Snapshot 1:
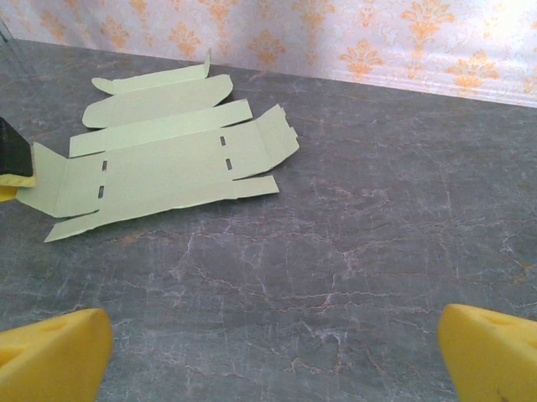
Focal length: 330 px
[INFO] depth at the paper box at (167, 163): 38.9cm.
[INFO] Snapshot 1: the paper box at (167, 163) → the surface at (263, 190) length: 12.4cm.
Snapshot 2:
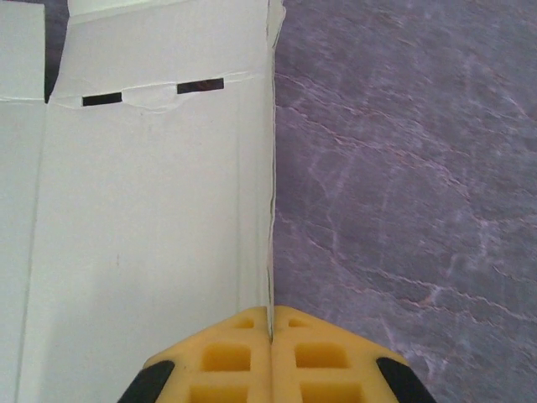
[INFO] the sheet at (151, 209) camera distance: 13.2cm.
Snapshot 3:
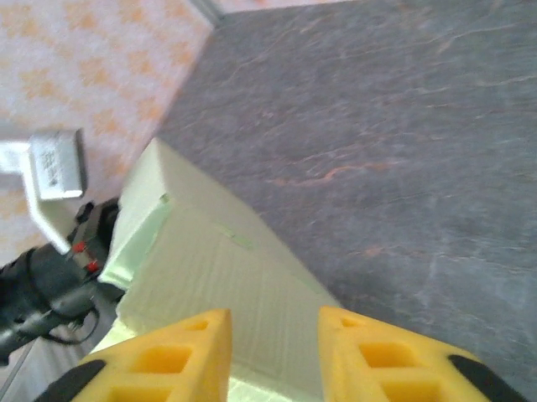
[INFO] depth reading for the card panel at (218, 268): 12.3cm.
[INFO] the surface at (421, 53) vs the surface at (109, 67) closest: The surface at (421, 53).
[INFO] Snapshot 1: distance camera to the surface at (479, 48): 40.2cm.
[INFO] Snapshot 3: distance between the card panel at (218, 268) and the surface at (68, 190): 13.4cm.
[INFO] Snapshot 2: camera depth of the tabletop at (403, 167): 17.0cm.
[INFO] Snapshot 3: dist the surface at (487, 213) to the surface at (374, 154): 13.3cm.
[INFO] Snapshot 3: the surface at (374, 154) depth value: 38.6cm.
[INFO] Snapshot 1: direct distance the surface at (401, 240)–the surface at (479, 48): 28.1cm.
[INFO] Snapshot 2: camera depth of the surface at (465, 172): 17.3cm.
